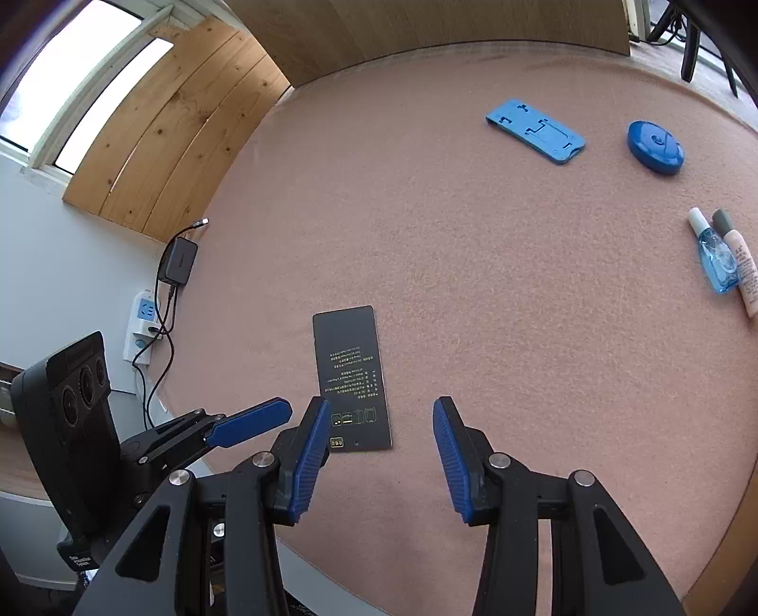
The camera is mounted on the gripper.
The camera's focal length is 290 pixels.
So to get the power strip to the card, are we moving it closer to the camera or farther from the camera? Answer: Closer
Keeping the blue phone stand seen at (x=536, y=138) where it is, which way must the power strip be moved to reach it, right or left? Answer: Right
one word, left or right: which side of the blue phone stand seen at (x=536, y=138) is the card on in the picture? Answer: Left
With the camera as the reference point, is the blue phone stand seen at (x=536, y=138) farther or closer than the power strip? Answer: Closer
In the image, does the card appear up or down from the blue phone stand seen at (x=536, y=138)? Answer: Down
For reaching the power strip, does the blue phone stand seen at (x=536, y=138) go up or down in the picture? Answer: Down
